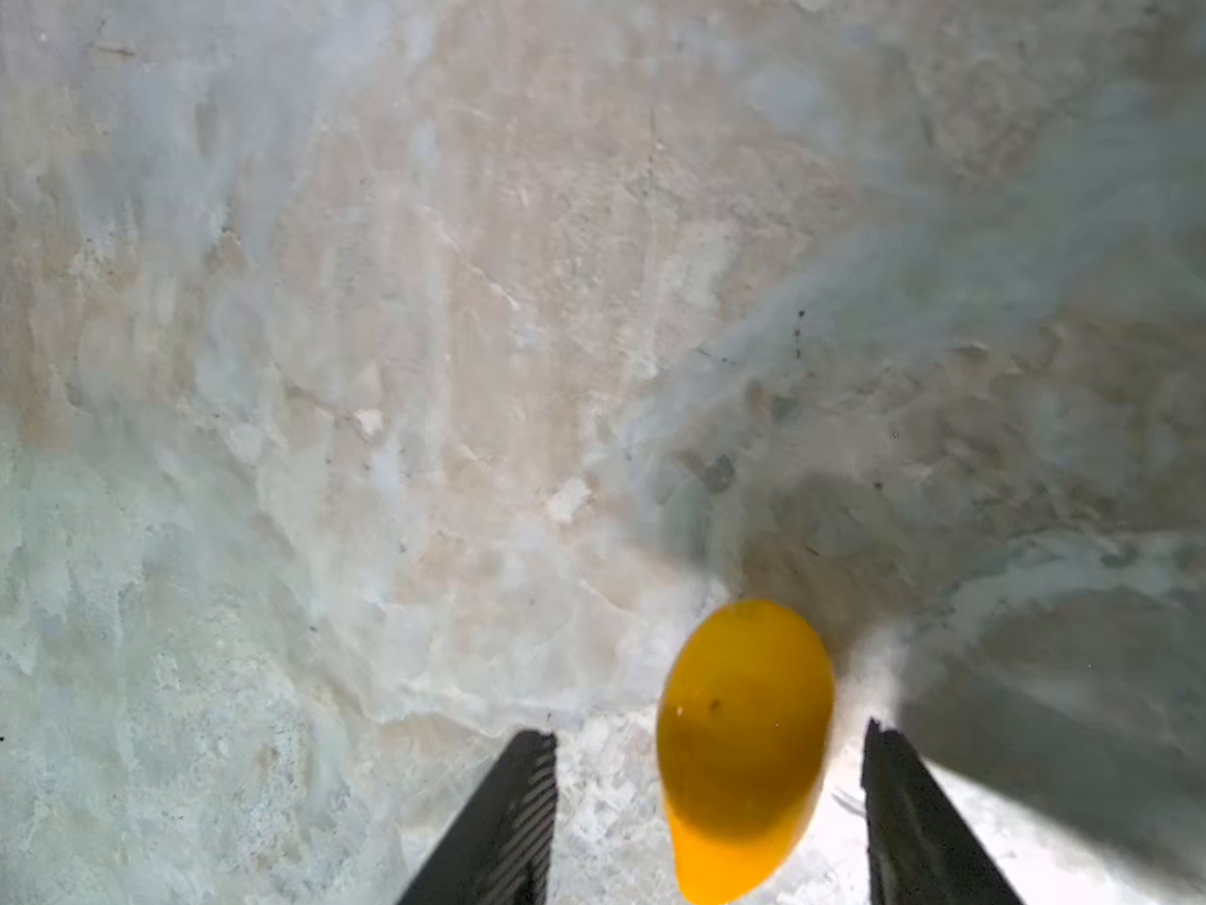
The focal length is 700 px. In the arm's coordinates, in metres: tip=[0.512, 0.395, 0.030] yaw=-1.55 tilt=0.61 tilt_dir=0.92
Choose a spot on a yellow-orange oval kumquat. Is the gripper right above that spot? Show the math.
Yellow-orange oval kumquat: pixel (745, 746)
Where the gripper would land: (693, 771)
Gap right in the picture ≈ 0.008 m
Gap up in the picture ≈ 0.006 m
Picture right, in the arm's axes = (cos(yaw), sin(yaw)) = (cos(-1.55), sin(-1.55)) = (0.021, -1.000)
Picture up, in the arm's axes = (-sin(yaw), cos(yaw)) = (1.000, 0.021)
Move = gap right × picture right + gap up × picture up = 0.008 × (0.021, -1.000) + 0.006 × (1.000, 0.021) = (0.006, -0.008) m
Goal = tip + move = (0.512, 0.395) + (0.006, -0.008) = (0.518, 0.387) m
Distance to move = √(0.006² + (-0.008)²) = 0.010 m
Lined up (within 0.02 m)? 0.010 < 0.02, so yes
